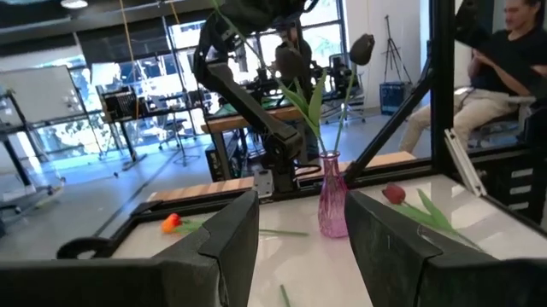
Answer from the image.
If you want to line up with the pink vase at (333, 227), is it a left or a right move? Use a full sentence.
To bring the tool in line with the pink vase, nudge it right.

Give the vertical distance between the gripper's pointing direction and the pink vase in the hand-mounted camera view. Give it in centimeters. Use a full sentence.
The up/down offset of the pink vase from the tool axis, in the gripper frame, is 22 cm down.

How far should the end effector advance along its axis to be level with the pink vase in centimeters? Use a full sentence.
The forward offset of the pink vase from the gripper's fingertips along the gripper's axis is 31 cm.

